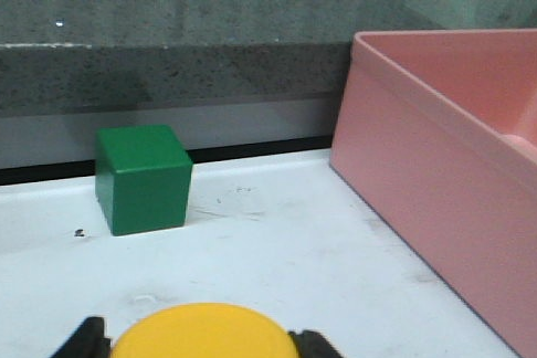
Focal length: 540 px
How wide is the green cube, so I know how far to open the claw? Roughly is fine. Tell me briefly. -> About 6 cm.
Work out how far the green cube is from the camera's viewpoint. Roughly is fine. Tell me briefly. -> It's 32 cm away.
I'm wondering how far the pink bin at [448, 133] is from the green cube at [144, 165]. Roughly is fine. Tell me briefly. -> Roughly 18 cm.
